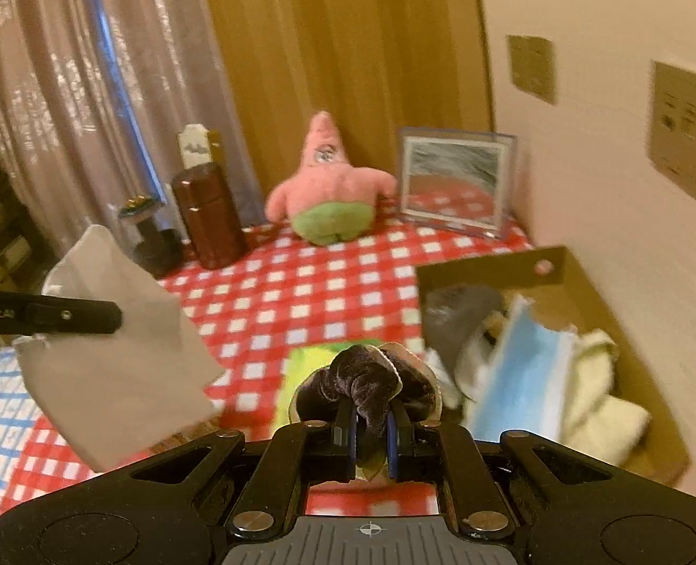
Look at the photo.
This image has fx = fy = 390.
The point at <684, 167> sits 8.0 in from the camera.
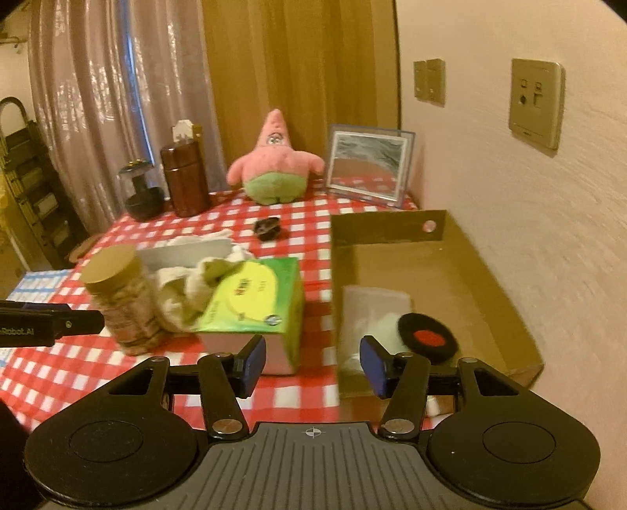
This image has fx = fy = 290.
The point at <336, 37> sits 22.5 in from the camera.
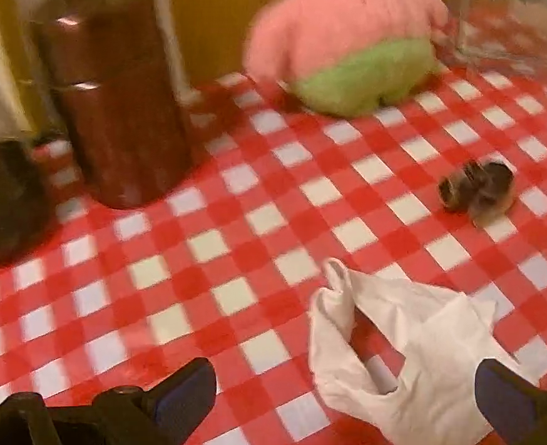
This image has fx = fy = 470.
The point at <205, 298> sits 14.0 in from the camera.
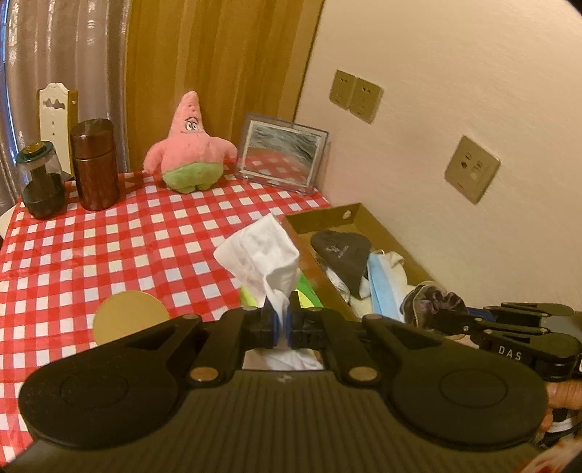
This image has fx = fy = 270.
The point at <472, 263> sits 15.7 in from the camera.
